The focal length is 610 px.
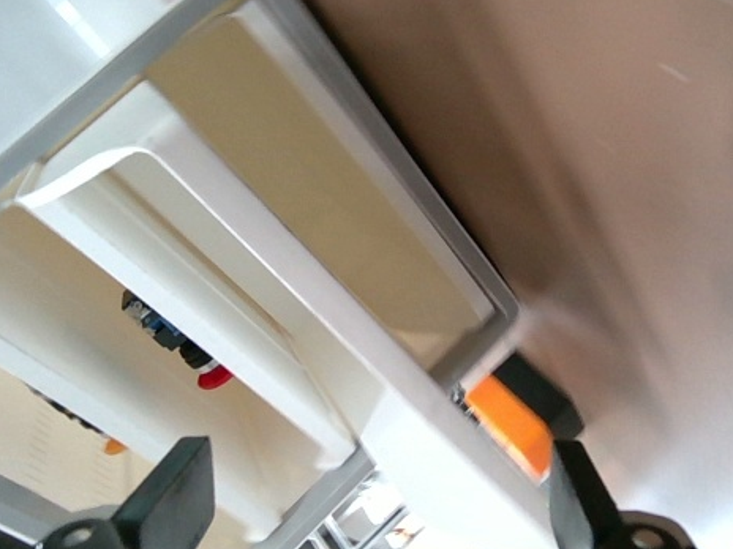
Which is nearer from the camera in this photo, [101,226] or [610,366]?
[101,226]

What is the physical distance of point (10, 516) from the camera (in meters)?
0.34

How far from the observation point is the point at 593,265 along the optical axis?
0.25 meters

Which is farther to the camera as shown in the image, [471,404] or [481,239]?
[471,404]

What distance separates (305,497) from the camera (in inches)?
16.26

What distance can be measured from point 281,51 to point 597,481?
25.6 cm

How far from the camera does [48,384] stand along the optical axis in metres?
0.32

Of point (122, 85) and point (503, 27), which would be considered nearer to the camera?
point (503, 27)

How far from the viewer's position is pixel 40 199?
11.30 inches

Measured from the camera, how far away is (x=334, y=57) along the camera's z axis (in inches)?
12.32

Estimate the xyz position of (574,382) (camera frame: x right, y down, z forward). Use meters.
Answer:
(0.157, 0.082, 0.454)

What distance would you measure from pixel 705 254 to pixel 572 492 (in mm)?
90

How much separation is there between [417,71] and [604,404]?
0.28 meters

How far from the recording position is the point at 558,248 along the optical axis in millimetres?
271

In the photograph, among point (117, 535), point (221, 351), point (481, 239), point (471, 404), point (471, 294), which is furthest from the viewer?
point (471, 404)

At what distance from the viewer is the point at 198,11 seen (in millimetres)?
281

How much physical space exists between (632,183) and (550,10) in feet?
0.20

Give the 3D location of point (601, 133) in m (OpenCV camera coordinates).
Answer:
(0.069, -0.041, 0.172)

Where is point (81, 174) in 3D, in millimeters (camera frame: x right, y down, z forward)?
(-116, -41, 258)

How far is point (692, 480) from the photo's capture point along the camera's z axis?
0.38 metres

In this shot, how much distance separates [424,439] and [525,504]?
0.06 meters

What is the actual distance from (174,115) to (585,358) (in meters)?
0.28

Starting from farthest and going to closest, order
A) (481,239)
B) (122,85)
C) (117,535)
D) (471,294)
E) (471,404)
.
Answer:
(471,404)
(471,294)
(481,239)
(122,85)
(117,535)
